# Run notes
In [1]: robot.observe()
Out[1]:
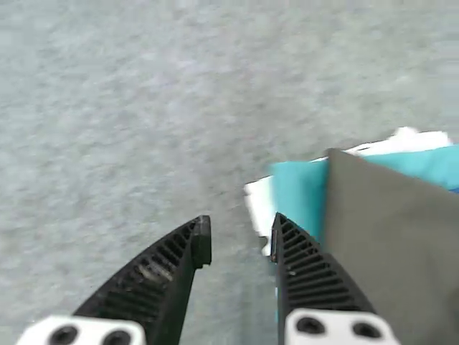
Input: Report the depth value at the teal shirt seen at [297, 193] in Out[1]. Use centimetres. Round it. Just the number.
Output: 20
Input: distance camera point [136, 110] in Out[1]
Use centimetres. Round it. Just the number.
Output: 21
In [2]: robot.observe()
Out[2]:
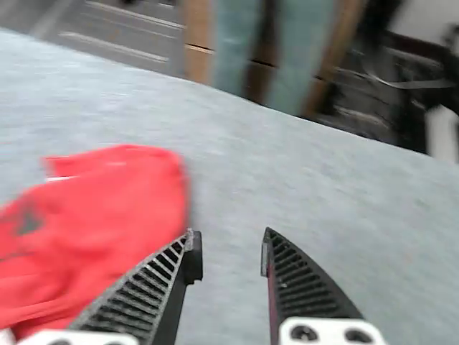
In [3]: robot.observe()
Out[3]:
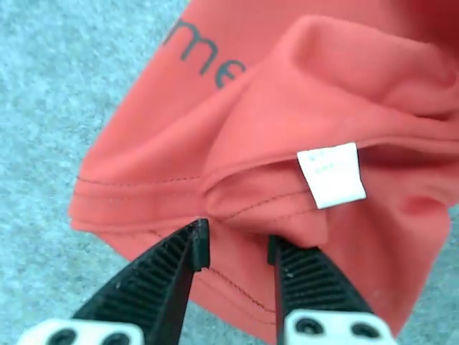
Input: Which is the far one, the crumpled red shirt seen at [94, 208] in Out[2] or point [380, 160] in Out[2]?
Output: point [380, 160] in Out[2]
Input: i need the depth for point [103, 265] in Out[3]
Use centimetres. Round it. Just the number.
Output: 15
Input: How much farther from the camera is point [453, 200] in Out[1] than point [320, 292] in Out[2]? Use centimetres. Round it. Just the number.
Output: 11
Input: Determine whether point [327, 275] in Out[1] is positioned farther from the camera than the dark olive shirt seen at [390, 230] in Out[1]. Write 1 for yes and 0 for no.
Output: 0
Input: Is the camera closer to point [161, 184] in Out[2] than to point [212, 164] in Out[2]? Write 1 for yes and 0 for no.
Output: 1
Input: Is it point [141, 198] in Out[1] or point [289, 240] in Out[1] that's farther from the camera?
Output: point [141, 198] in Out[1]
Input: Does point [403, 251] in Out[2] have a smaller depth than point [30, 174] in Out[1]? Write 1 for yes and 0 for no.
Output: 0
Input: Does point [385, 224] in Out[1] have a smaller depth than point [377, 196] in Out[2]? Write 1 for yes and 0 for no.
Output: 1
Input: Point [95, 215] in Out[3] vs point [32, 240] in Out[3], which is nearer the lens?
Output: point [95, 215] in Out[3]
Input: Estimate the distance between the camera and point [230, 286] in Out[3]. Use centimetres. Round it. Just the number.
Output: 14
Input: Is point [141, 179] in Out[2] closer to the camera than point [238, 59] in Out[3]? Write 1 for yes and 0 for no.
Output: 0
